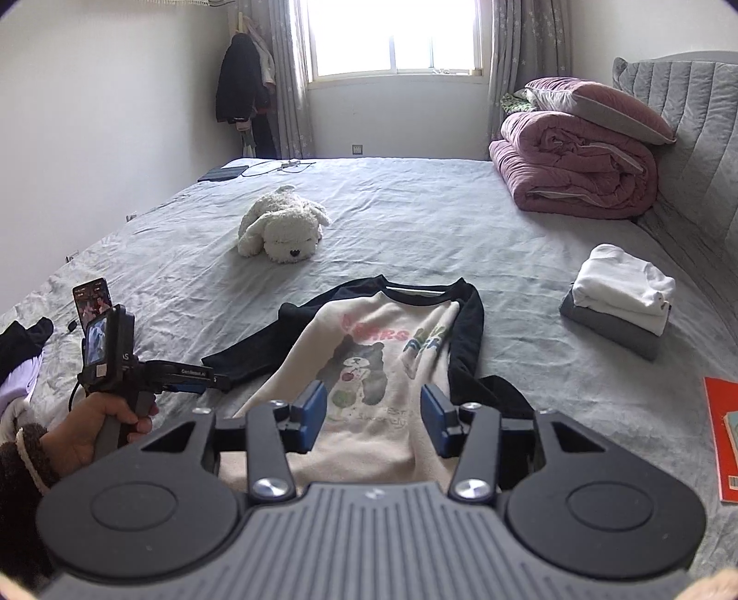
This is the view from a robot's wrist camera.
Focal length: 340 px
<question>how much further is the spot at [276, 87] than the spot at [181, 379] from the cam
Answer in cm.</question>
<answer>191.2 cm</answer>
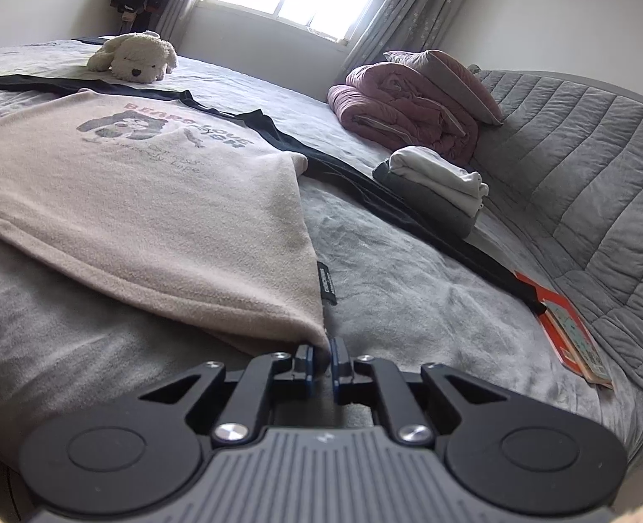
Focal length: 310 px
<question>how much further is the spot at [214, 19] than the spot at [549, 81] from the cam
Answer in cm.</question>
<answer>112.9 cm</answer>
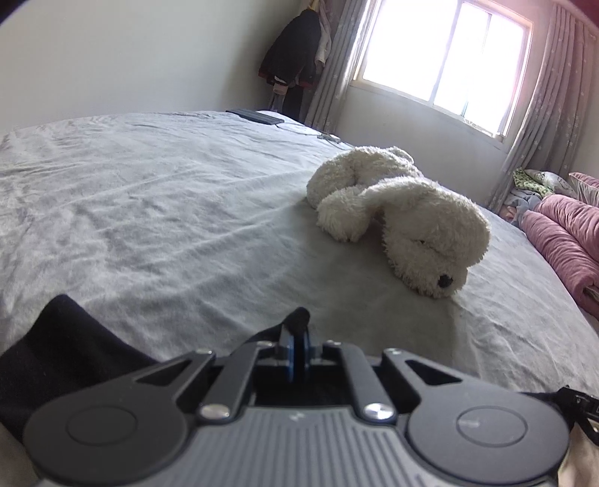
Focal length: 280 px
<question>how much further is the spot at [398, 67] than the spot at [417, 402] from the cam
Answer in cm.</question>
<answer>182.1 cm</answer>
